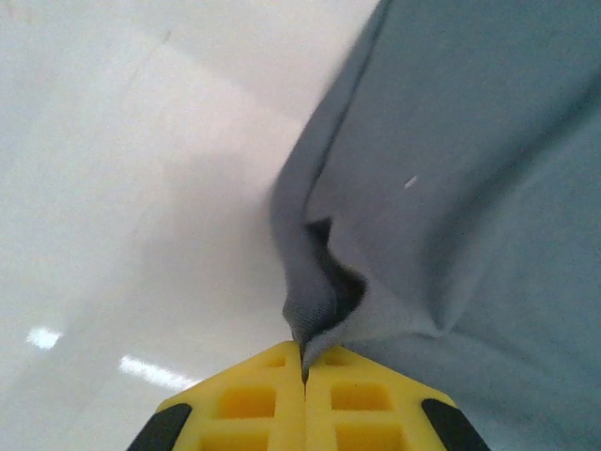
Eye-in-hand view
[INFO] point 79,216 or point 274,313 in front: Point 79,216
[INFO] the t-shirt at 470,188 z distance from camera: 17 centimeters
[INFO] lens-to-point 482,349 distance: 17 centimeters
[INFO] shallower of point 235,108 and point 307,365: Point 307,365
